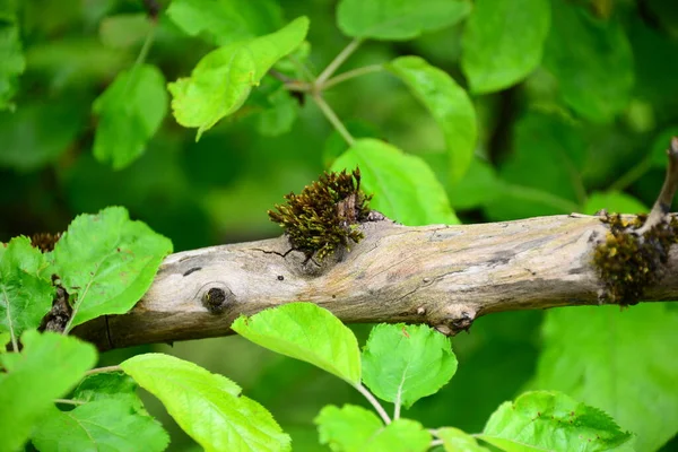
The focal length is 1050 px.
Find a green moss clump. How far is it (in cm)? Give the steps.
Position in the image: (324, 214)
Opposite edges: (288, 236), (361, 191)
Apparent size = sqrt((361 - 288)^2 + (236 - 191)^2) = 86 px
Physical size ≈ 2.6 cm
Depth = focal length * physical size / apparent size = 1050 * 2.6 / 86 = 31.7 cm
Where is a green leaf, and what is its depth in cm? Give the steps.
Position in the image: (231, 76)
Opposite edges: (175, 116), (307, 19)
Apparent size = sqrt((307 - 175)^2 + (116 - 19)^2) = 164 px
Physical size ≈ 5.5 cm
Depth = focal length * physical size / apparent size = 1050 * 5.5 / 164 = 35.2 cm
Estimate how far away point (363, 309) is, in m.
0.318
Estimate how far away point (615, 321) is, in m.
0.421
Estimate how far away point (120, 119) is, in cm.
42.6
